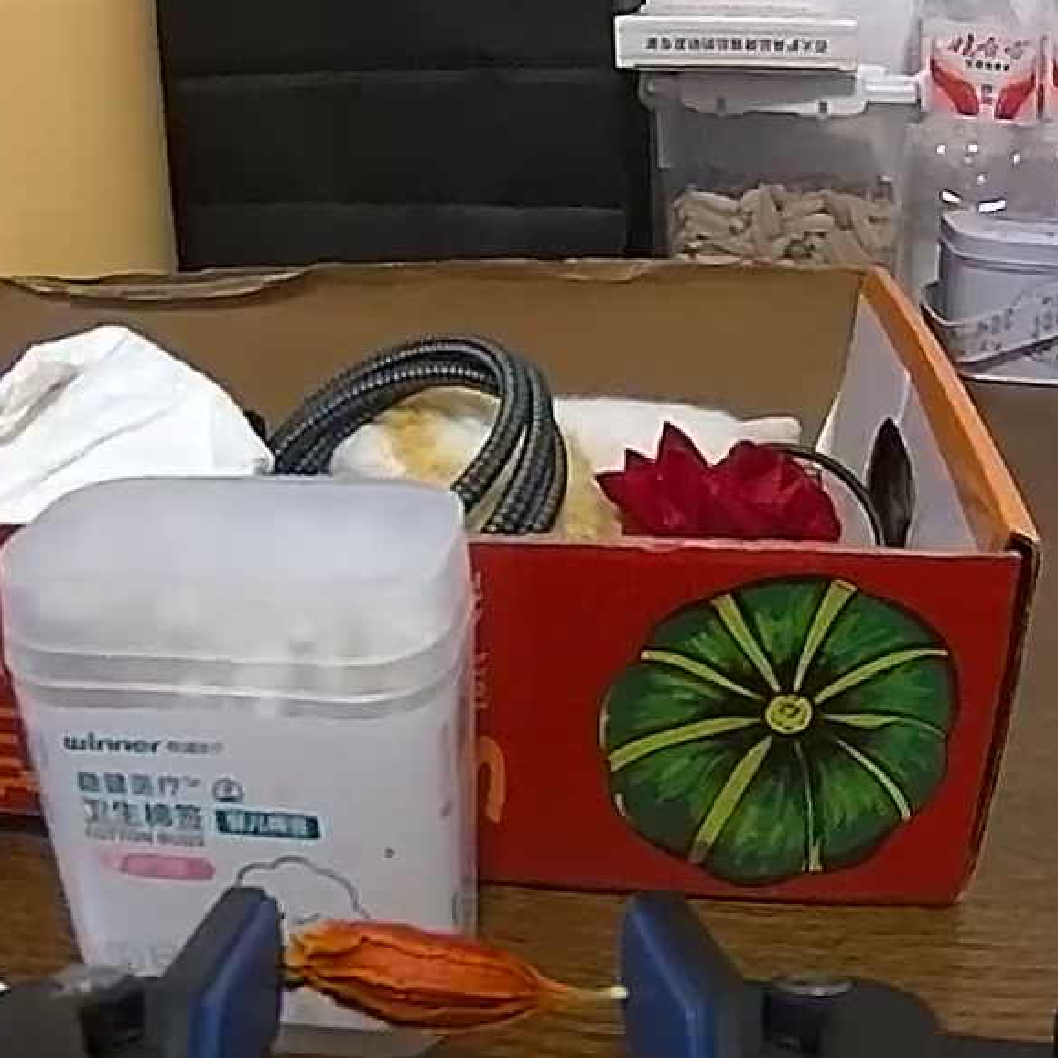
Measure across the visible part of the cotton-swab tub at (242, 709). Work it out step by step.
Real size ≈ 6.4 cm
Opposite edges: (23, 730), (469, 705)
Size in pixels = √((469 − 23)² + (730 − 705)²) = 447 px
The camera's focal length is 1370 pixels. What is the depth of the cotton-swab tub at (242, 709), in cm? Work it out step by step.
Depth = focal length × real size ÷ size in pixels = 1370 × 6.4 ÷ 447 = 19.6 cm
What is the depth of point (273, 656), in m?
0.177
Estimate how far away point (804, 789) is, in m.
0.222
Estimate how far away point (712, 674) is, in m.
0.215
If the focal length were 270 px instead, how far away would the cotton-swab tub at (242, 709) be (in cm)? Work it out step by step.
Depth = focal length × real size ÷ size in pixels = 270 × 6.4 ÷ 447 = 3.9 cm
